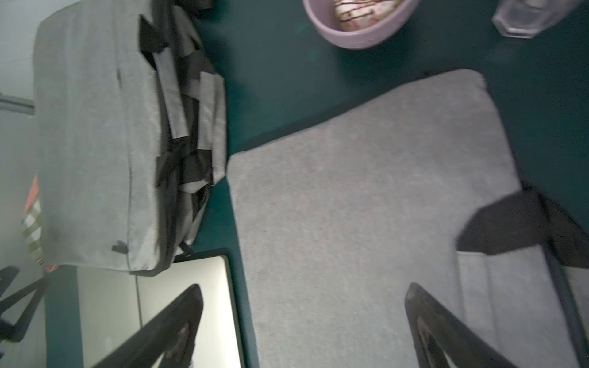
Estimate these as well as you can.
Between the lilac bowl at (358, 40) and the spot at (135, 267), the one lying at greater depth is the spot at (135, 267).
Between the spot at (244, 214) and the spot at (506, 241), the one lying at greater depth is the spot at (244, 214).
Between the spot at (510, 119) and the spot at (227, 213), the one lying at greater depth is the spot at (227, 213).
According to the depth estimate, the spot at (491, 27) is 21 centimeters from the camera.
